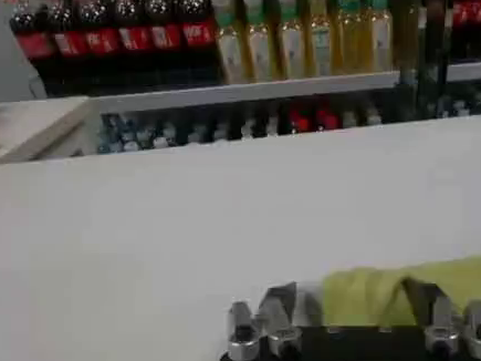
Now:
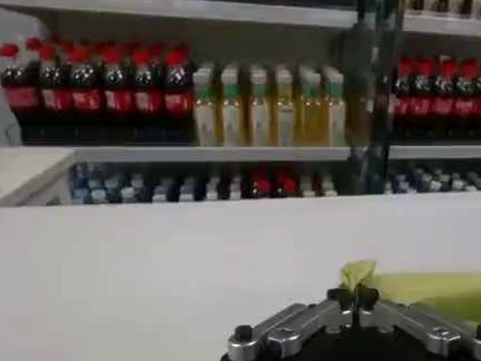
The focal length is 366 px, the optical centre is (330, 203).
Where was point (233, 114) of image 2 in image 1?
[262, 43]
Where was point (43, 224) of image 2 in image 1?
[42, 182]
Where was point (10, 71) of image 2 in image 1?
[19, 16]
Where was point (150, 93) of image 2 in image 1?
[167, 27]
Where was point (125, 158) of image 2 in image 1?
[151, 105]
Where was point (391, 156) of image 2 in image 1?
[450, 79]
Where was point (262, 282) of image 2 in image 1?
[297, 245]
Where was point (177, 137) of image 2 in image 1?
[203, 76]
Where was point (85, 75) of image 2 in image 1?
[96, 13]
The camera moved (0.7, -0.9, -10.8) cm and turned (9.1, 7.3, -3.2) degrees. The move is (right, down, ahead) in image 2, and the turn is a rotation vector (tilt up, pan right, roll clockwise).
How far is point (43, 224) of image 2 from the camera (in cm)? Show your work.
Same point in image 1: (42, 182)
Lens distortion: small
Without the rotation = (42, 182) rotated by (-9.1, -7.3, 3.2) degrees = (-42, 222)
Shift in x = -42 - 43 = -85 px
Pixels from centre = -42 - 330 = -372 px
Depth = (focal length × move right - pixels from centre × move ahead) / shift = (366 × 0.7 - (-372) × (-10.8)) / (-85) = (256.2 - 4017.6) / (-85) = -3761.4 / (-85) = 44.3 cm
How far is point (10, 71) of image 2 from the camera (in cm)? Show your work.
Same point in image 1: (19, 16)
Lens distortion: small
Without the rotation = (19, 16) rotated by (-9.1, -7.3, 3.2) degrees = (-33, 48)
Shift in x = -33 - 10 = -43 px
Pixels from centre = -33 - 330 = -363 px
Depth = (focal length × move right - pixels from centre × move ahead) / shift = (366 × 0.7 - (-363) × (-10.8)) / (-43) = (256.2 - 3920.4) / (-43) = -3664.2 / (-43) = 85.2 cm
